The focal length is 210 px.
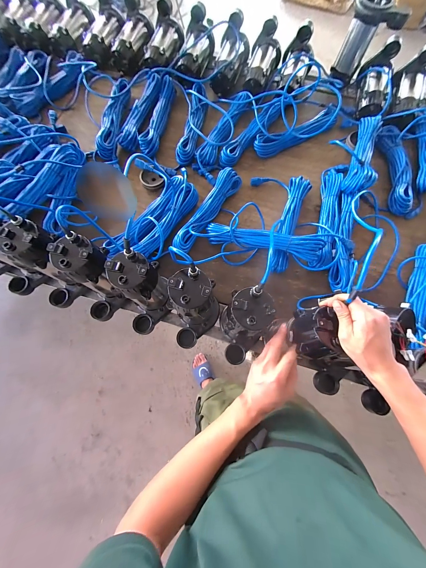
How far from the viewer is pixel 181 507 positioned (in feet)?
1.037

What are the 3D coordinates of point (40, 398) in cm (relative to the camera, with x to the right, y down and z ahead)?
(-94.4, 63.0, 117.5)

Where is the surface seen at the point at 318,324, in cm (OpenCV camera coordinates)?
(18.2, 7.1, 36.9)

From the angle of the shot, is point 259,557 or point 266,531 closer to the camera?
point 259,557

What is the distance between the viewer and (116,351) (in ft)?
4.459

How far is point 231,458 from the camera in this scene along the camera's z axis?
14.23 inches

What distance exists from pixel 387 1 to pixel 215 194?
0.829 meters

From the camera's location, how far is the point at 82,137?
2.873 ft

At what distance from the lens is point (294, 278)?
668 millimetres

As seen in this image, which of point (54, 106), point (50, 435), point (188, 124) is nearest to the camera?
point (188, 124)

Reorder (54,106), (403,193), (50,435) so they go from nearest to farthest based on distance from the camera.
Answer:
(403,193), (54,106), (50,435)

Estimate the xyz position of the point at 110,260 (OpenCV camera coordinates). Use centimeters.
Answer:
(-20.5, -4.7, 43.1)

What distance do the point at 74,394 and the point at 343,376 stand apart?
55.11 inches

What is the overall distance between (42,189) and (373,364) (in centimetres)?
99.8

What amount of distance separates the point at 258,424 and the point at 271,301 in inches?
8.92

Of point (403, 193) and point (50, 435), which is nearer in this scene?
point (403, 193)

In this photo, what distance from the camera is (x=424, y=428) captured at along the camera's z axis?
29.8cm

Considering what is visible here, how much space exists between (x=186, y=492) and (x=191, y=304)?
0.292 m

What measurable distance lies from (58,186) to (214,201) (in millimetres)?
530

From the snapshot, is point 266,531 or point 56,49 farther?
point 56,49

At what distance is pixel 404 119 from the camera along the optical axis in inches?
30.73

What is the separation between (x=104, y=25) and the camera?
96.3 cm

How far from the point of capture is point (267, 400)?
1.242 feet
